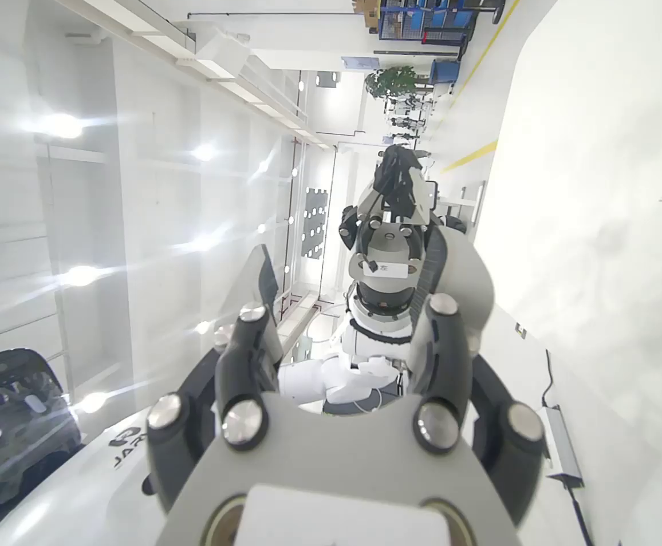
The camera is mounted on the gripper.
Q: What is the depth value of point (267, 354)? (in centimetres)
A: The camera sees point (267, 354) at a depth of 8.9 centimetres.
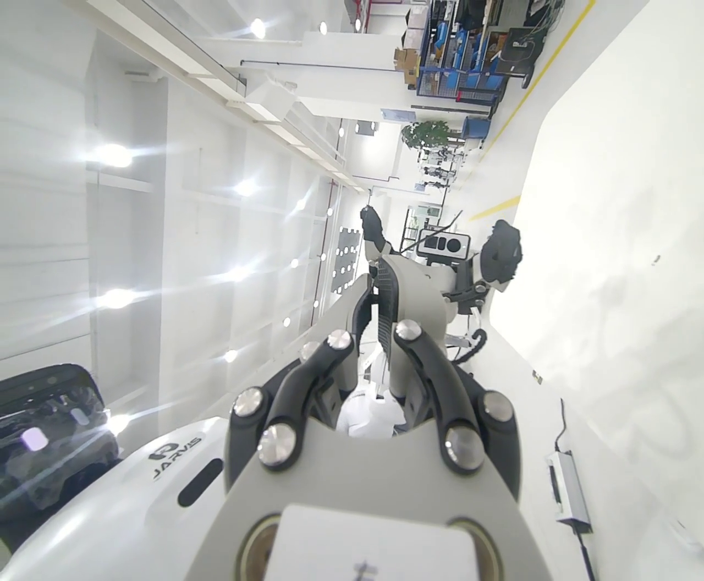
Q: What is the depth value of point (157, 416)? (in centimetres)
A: The camera sees point (157, 416) at a depth of 395.7 centimetres.
